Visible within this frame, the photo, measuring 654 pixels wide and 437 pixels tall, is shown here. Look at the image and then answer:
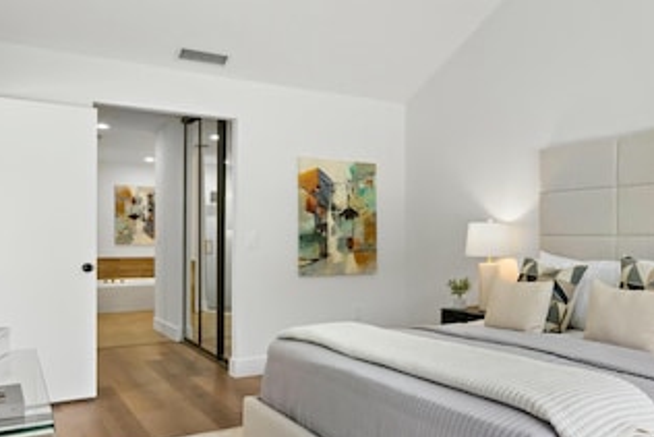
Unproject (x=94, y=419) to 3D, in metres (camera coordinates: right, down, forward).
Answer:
(-1.42, 1.27, 4.34)

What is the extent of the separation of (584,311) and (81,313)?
3.43 meters

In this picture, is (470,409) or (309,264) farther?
(309,264)

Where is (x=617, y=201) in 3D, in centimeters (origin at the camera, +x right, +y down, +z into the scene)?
(181, -11, 372)

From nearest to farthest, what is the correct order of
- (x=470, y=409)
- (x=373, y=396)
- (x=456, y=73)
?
(x=470, y=409) < (x=373, y=396) < (x=456, y=73)

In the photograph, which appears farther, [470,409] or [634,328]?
[634,328]

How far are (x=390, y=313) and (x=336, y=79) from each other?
85.8 inches

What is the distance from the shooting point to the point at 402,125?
6114 mm

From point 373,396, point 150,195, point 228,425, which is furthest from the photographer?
point 150,195

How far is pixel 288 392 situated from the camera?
9.82 ft

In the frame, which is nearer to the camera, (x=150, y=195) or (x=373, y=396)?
(x=373, y=396)

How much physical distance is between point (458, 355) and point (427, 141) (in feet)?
11.6

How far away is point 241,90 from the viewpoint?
213 inches

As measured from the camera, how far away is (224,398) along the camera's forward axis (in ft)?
15.4

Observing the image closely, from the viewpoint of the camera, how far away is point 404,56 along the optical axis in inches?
213

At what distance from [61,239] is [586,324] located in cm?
356

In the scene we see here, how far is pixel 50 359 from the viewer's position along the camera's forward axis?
475cm

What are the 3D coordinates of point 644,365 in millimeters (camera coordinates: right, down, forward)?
(1213, 564, 2248)

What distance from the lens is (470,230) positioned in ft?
15.0

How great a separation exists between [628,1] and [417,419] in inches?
122

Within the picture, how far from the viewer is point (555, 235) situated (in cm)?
420

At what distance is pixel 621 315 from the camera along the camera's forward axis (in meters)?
2.75

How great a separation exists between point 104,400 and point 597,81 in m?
4.02
